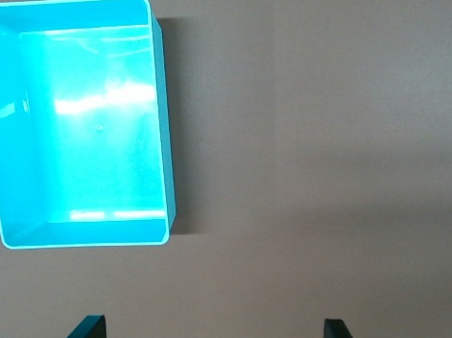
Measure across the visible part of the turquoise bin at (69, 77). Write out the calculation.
Actual size: about 32.3 cm
Opposite edges: (58, 0), (78, 246)
Size in pixels = sqrt((78 - 58)^2 + (246 - 0)^2) = 247 px
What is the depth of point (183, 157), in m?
0.59
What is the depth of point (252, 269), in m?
0.62
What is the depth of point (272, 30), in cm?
54.4
